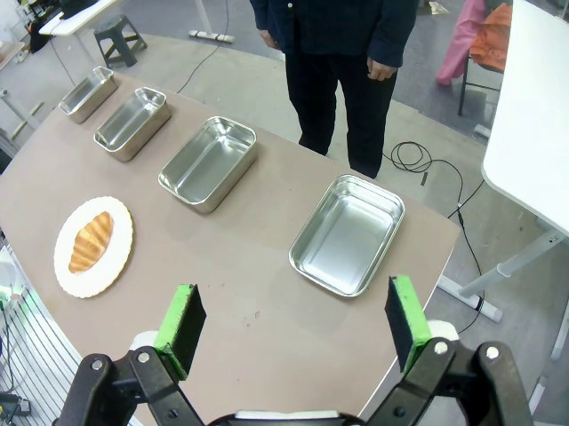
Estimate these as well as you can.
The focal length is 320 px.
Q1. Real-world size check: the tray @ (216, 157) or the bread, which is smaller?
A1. The bread

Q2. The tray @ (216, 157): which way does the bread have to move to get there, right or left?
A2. Right

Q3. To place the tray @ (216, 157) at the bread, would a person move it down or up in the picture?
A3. Down

